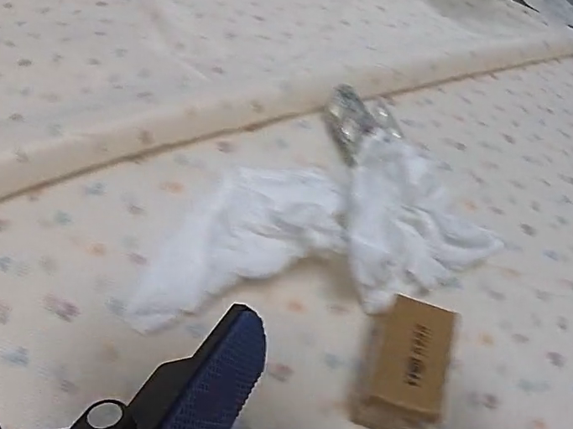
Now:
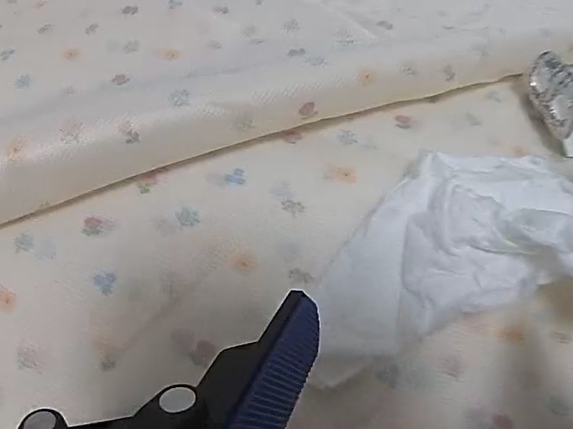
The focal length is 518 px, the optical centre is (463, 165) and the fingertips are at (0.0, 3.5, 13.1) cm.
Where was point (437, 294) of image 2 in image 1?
[225, 265]
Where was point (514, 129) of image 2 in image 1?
[316, 149]
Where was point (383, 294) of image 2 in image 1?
[190, 268]
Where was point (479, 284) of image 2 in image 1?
[254, 258]
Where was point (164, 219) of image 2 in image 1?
[45, 220]
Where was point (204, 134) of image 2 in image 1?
[73, 157]
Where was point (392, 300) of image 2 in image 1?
[195, 272]
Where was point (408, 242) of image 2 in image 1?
[210, 231]
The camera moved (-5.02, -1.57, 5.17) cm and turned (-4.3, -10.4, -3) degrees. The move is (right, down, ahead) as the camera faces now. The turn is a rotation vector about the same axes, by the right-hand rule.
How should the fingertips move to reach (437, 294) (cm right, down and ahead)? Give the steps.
Match in image 1: (225, 265)
Lens distortion: too large to triangulate
Estimated depth ~ 13.9 cm
Right of the camera = (x - centre x) * depth / focal length = (437 - 463) * 13.9 / 518 = -0.7 cm
Down from the camera = (y - centre y) * depth / focal length = (294 - 165) * 13.9 / 518 = 3.5 cm
From the fingertips = (right, down, depth) - fingertips = (-0.7, 3.5, 13.9) - (0.0, 3.5, 13.1) = (-0.7, 0.0, 0.8) cm
Between the fingers? maybe
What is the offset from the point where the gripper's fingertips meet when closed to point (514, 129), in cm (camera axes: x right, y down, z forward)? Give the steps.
Match in image 1: (316, 149)
Lens distortion: small
Without the rotation = (316, 149) rotated by (4.3, 10.4, 3) degrees = (415, 106)
Parallax in x = 415 - 514 = -99 px
Pixels from centre = 415 - 463 = -48 px
Depth = (focal length * move right - pixels from centre * move ahead) / parallax = (518 * (-5.02) - (-48) * 5.17) / (-99) = (-2600.36 - (-248.16)) / (-99) = -2352.2 / (-99) = 23.8 cm
Right of the camera = (x - centre x) * depth / focal length = (514 - 463) * 23.8 / 518 = 2.3 cm
Down from the camera = (y - centre y) * depth / focal length = (129 - 165) * 23.8 / 518 = -1.7 cm
From the fingertips = (right, down, depth) - fingertips = (2.3, -1.7, 23.8) - (0.0, 3.5, 13.1) = (2.3, -5.2, 10.7) cm
Between the fingers? no
